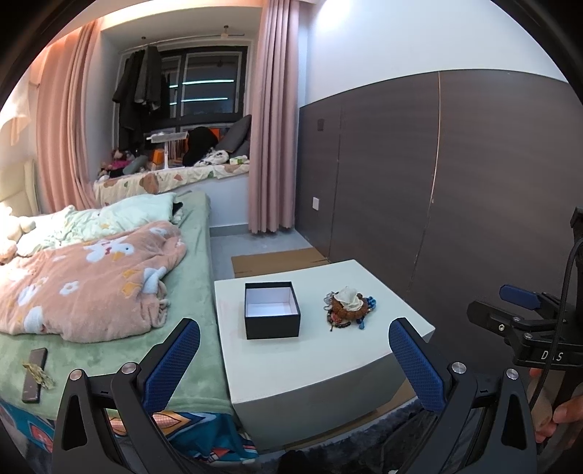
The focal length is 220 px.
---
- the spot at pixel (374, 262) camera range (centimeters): 115.7
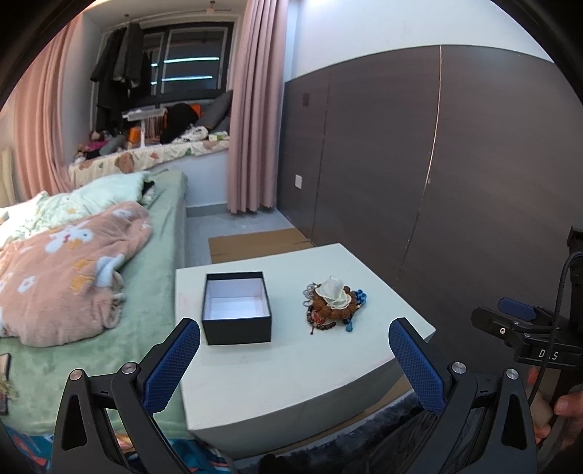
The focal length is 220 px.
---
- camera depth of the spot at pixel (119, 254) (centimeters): 42.7
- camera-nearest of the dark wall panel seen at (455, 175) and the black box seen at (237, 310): black box
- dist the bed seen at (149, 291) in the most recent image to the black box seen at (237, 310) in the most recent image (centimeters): 21.0
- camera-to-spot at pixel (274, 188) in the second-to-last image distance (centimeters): 186.6
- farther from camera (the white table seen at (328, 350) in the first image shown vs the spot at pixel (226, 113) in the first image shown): spot at pixel (226, 113) in the first image shown
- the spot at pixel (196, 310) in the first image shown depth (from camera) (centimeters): 48.5
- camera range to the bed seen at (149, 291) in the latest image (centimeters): 40.7
